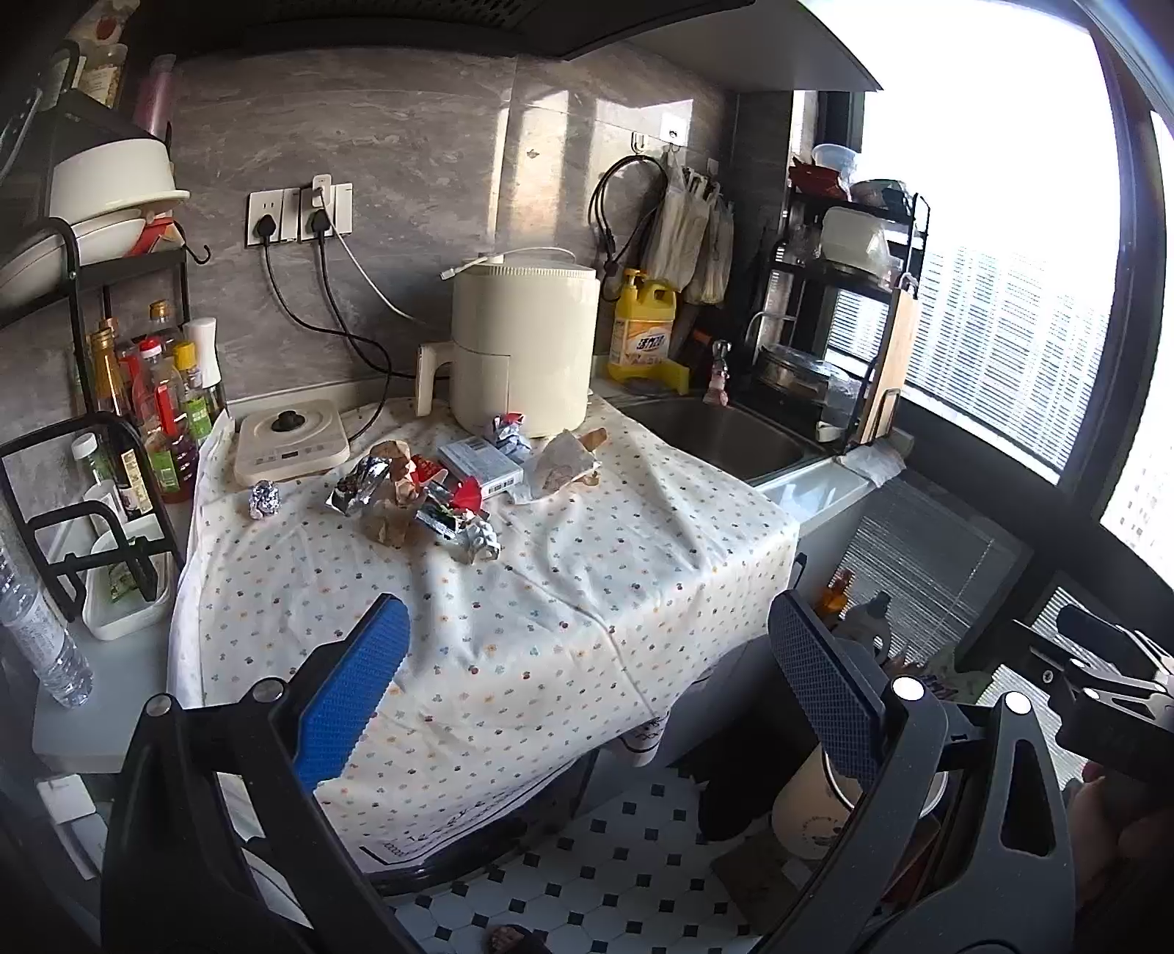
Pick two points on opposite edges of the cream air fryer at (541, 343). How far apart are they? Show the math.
Real span ≈ 20.7 cm
Opposite edges: (450, 333), (591, 349)
Span in the image = sqrt((591 - 450)^2 + (349 - 333)^2) = 142 px
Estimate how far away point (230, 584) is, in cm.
33.5
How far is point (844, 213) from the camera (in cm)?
66.6
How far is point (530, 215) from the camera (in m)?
0.742
